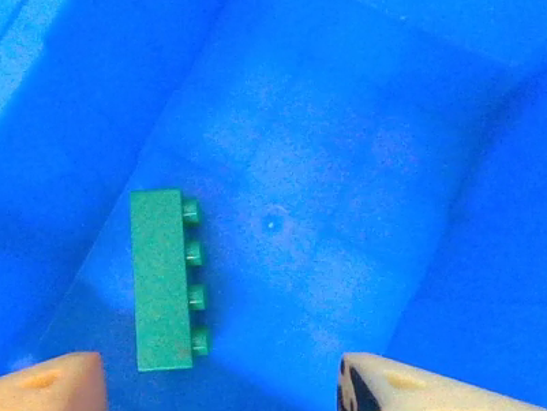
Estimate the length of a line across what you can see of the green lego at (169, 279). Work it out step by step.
True span ≈ 6.3 cm
Edge pixels: (165, 189), (173, 368)
Apparent span = √((173 − 165)² + (368 − 189)²) = 179 px
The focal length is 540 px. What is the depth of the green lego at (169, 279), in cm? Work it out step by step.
Distance from the camera = focal length × true span ÷ apparent span = 540 × 6.3 ÷ 179 = 19.0 cm
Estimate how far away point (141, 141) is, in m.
0.225
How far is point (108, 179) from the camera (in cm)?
20.9
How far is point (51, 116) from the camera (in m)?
0.147
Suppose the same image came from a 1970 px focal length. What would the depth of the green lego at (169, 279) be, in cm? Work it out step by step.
Distance from the camera = focal length × true span ÷ apparent span = 1970 × 6.3 ÷ 179 = 69.3 cm
